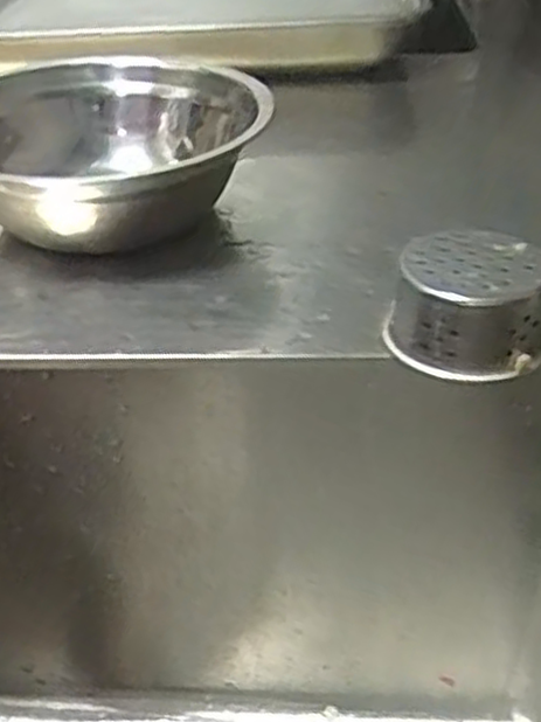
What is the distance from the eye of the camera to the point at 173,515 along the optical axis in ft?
1.456

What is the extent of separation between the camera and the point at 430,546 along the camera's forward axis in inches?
17.98

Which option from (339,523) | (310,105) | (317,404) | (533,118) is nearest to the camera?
(317,404)

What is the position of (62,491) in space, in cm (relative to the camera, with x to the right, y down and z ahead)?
(-10.9, 6.8, 44.0)

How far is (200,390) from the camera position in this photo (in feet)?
1.306

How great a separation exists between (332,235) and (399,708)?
291 millimetres

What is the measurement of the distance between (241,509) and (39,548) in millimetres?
117

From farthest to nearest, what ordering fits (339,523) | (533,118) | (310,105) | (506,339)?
(533,118) → (310,105) → (339,523) → (506,339)

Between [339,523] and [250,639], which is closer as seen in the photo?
[339,523]

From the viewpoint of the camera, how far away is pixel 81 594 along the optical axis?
484mm

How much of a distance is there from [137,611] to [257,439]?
5.78 inches

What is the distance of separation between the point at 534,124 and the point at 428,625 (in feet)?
2.411

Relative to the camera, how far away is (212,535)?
45.9 cm

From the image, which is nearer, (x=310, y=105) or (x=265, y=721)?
(x=265, y=721)

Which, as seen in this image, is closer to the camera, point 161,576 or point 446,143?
point 161,576

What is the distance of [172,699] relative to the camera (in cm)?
52.5

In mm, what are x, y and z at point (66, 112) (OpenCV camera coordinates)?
(-126, -152, 529)

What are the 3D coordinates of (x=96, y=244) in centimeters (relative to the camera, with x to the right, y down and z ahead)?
(-9.4, -6.3, 46.1)

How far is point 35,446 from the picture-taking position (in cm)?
42.3

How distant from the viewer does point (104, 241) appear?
46.1cm

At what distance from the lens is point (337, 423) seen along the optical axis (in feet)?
1.353

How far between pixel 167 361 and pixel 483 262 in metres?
0.145

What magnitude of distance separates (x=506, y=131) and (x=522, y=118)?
0.024m
